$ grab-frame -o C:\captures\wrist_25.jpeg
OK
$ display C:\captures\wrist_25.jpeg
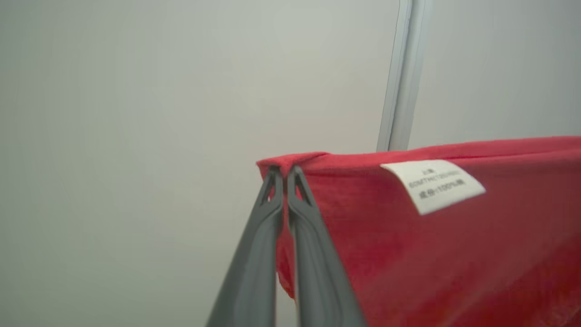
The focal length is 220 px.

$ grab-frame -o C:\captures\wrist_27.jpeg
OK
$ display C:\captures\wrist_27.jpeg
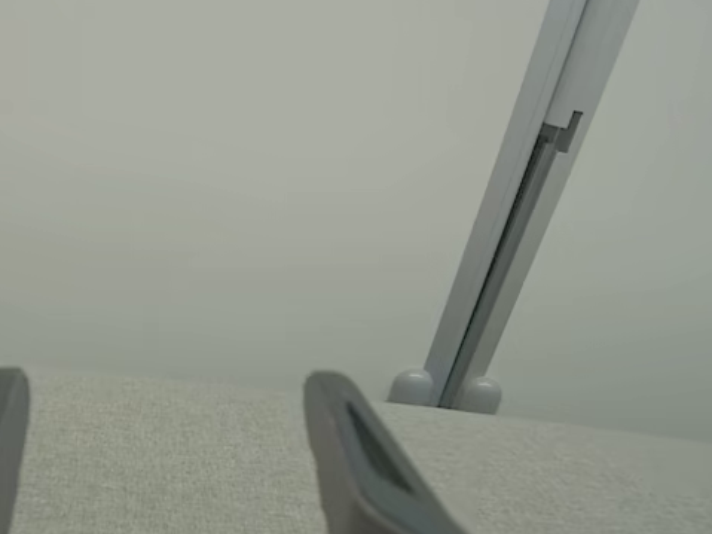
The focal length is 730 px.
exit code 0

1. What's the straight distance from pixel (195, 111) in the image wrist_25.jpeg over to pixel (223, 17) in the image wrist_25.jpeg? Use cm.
17.5
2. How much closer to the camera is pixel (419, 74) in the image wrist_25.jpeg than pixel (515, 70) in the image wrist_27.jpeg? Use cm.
19.2
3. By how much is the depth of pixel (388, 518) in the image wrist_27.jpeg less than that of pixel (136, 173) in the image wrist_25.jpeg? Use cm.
31.4
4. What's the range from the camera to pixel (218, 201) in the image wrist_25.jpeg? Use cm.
41.9
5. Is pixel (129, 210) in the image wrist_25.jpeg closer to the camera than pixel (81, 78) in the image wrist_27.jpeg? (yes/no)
yes
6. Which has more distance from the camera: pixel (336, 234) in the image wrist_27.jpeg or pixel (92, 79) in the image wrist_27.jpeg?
pixel (336, 234) in the image wrist_27.jpeg
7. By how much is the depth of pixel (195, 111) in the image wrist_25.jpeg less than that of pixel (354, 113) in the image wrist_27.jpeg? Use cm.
25.0
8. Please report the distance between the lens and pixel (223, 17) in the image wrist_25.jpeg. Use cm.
39.3
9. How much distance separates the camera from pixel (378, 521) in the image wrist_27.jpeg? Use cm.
7.8
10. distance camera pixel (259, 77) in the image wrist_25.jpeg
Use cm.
41.2
